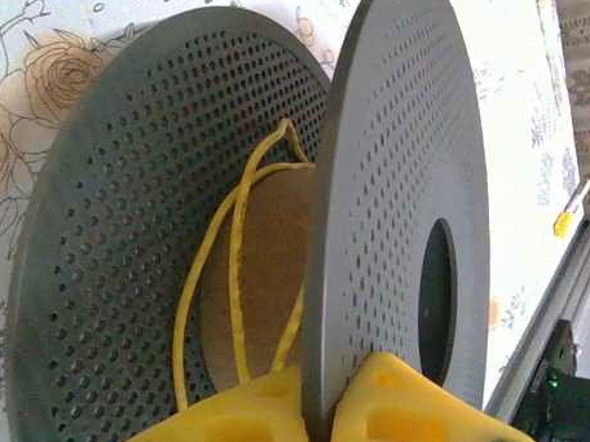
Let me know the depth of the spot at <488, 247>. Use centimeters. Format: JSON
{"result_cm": 21}
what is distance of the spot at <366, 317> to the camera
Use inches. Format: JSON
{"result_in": 4}
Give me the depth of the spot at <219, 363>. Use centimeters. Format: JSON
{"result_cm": 16}
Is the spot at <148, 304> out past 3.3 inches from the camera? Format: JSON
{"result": true}
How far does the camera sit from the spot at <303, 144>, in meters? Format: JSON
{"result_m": 0.21}
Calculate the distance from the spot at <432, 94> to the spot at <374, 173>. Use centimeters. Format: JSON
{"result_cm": 5}
